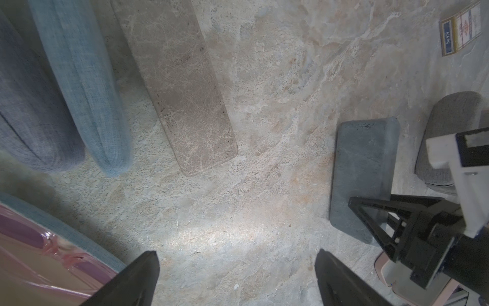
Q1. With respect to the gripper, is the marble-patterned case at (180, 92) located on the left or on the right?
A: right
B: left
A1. B

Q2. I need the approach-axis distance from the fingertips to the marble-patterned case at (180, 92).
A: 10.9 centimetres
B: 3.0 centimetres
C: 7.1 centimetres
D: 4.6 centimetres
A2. A

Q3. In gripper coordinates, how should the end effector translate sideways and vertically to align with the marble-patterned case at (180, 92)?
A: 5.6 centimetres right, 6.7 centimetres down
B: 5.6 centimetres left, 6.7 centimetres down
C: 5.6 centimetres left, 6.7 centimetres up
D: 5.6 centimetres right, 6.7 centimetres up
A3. C

